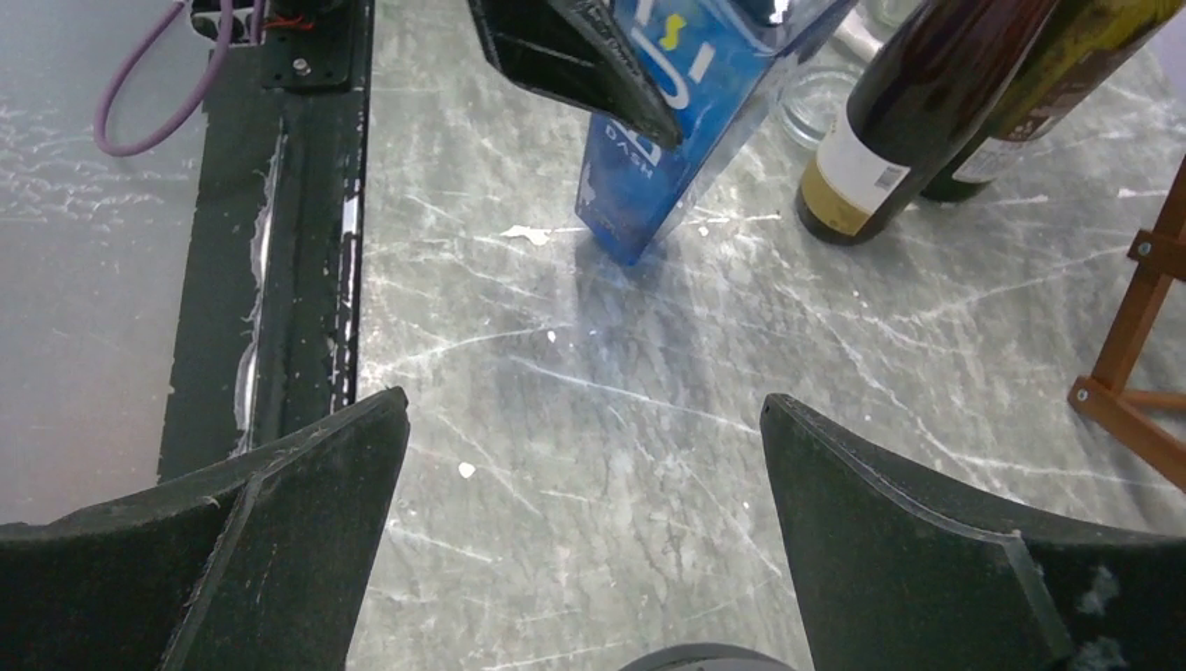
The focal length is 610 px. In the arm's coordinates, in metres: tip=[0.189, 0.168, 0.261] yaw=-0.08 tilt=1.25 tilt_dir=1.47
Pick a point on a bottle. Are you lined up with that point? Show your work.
Bottle: pixel (940, 70)
Spot straight below the gripper: (571, 510)
Error right in the image ≈ 0.185 m
Error up in the image ≈ 0.204 m
Image right, in the arm's axes = (cos(yaw), sin(yaw)) = (cos(-0.08), sin(-0.08)) = (0.997, -0.080)
Image up, in the arm's axes = (-sin(yaw), cos(yaw)) = (0.080, 0.997)
Move = error right * image right + error up * image up = 0.185 * (0.997, -0.080) + 0.204 * (0.080, 0.997) = (0.201, 0.189) m
Goal = tip + move = (0.189, 0.168) + (0.201, 0.189) = (0.390, 0.357) m
Length of the move = sqrt(0.201^2 + 0.189^2) = 0.276 m
Lined up (within 0.02 m)? 0.276 >= 0.02, so no
